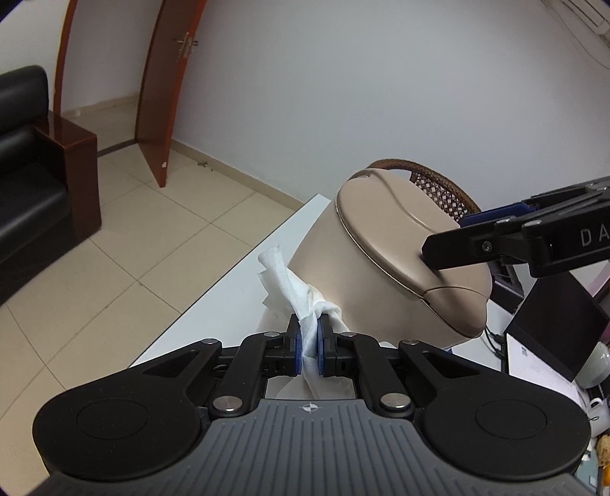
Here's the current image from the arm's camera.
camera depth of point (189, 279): 1.3 m
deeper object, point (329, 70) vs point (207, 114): point (207, 114)
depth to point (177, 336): 0.3 m
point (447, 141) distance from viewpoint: 1.5 m
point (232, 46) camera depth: 1.6 m
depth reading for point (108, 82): 2.1 m
